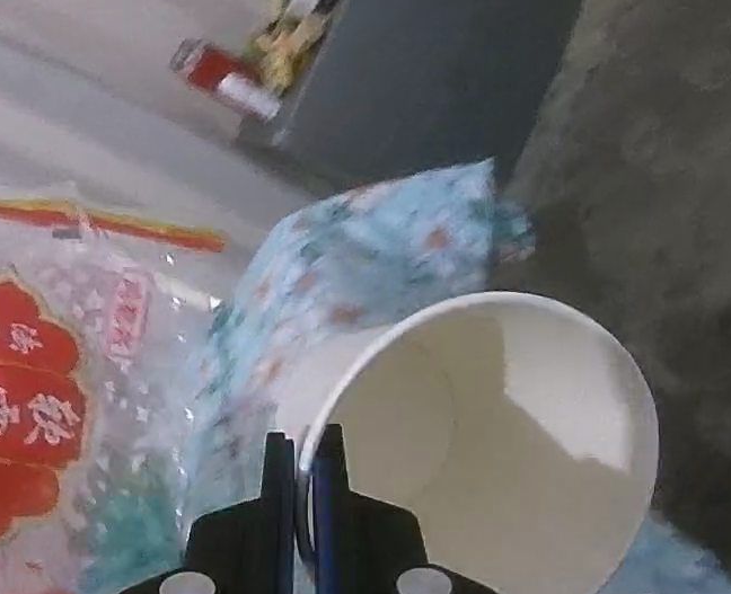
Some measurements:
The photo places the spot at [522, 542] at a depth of 15.0 cm.
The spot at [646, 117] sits 94.1 cm from the camera.
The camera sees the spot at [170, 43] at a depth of 124.6 cm.
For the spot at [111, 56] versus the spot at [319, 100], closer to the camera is the spot at [319, 100].
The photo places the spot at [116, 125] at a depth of 118.4 cm.
